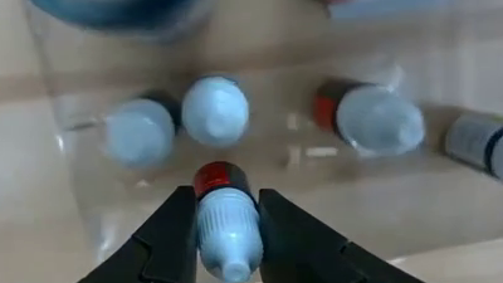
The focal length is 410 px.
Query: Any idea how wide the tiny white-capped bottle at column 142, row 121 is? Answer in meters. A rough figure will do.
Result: ~0.02 m.
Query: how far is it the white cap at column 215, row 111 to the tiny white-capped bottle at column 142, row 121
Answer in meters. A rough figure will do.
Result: ~0.02 m.
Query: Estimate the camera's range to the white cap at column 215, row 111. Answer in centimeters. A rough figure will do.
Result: ~10 cm.
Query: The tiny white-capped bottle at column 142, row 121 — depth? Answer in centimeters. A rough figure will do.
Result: ~10 cm.
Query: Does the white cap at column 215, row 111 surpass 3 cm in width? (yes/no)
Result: No.
